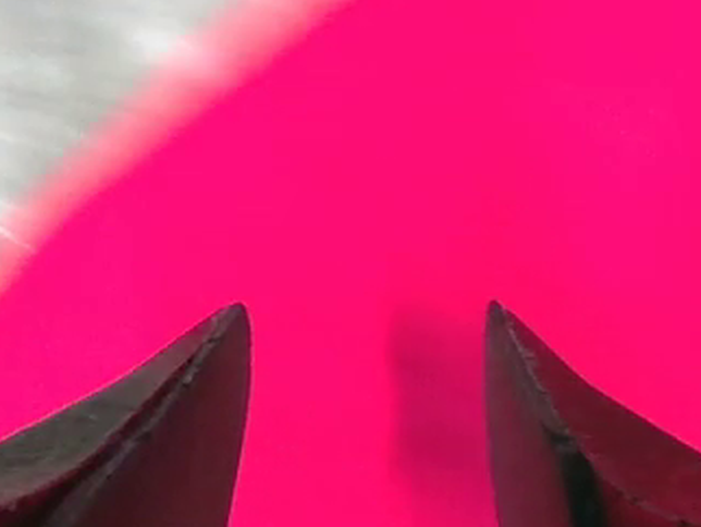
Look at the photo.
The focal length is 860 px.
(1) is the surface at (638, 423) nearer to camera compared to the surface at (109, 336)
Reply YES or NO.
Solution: YES
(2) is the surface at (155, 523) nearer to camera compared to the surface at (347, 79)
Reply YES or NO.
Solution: YES
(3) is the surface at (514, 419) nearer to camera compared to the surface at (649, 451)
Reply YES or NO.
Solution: NO
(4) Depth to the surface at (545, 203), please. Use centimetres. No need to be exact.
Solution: 20
